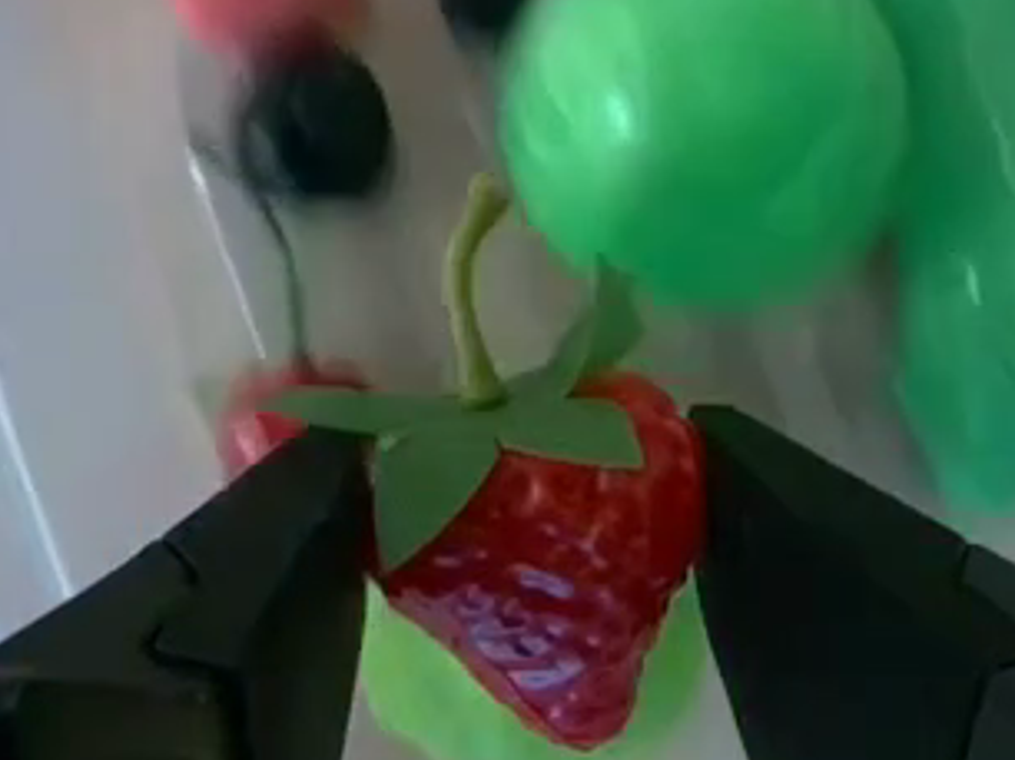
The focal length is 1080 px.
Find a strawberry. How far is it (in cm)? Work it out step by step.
Location: (542, 486)
Opposite edges: (399, 612), (628, 376)
Size in pixels = sqrt((628 - 399)^2 + (612 - 376)^2) = 329 px
True size ≈ 3.0 cm
Depth = focal length * true size / size in pixels = 1080 * 3.0 / 329 = 9.8 cm
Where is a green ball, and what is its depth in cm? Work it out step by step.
Location: (701, 94)
Opposite edges: (502, 102), (903, 102)
Size in pixels = 903 - 502 = 401 px
True size ≈ 4.8 cm
Depth = focal length * true size / size in pixels = 1080 * 4.8 / 401 = 12.9 cm
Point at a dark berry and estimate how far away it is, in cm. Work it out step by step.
Location: (313, 121)
Opposite edges: (315, 34), (315, 197)
Size in pixels = 197 - 34 = 163 px
True size ≈ 2.4 cm
Depth = focal length * true size / size in pixels = 1080 * 2.4 / 163 = 15.9 cm
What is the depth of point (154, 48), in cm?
17.1
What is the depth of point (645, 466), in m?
0.09
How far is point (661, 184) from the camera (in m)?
0.12
